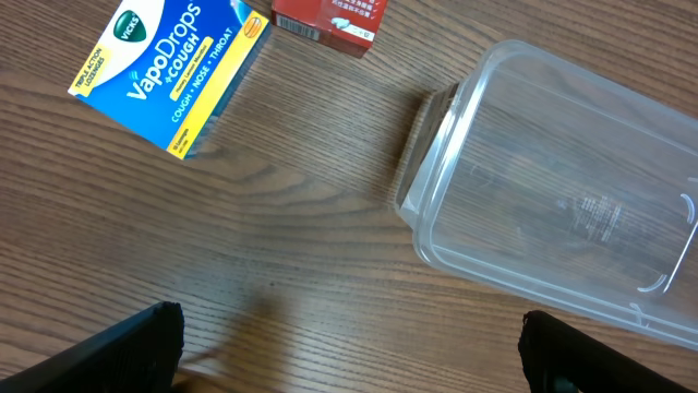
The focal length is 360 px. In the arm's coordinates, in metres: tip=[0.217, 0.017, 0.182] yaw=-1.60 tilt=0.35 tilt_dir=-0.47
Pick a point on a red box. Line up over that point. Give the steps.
Red box: pixel (338, 22)
Spot straight below the gripper: (312, 205)
Error right in the image ≈ 0.016 m
Error up in the image ≈ 0.131 m
Image right, in the arm's axes = (cos(yaw), sin(yaw)) = (cos(-1.60), sin(-1.60)) = (-0.029, -1.000)
Image up, in the arm's axes = (-sin(yaw), cos(yaw)) = (1.000, -0.029)
Move = error right × image right + error up × image up = 0.016 × (-0.029, -1.000) + 0.131 × (1.000, -0.029) = (0.131, -0.020) m
Goal = tip + move = (0.217, 0.017) + (0.131, -0.020) = (0.348, -0.003) m
Length of the move = √(0.131² + (-0.020)²) = 0.133 m
Lined up before the move (within 0.02 m)? 0.133 ≥ 0.02, so no
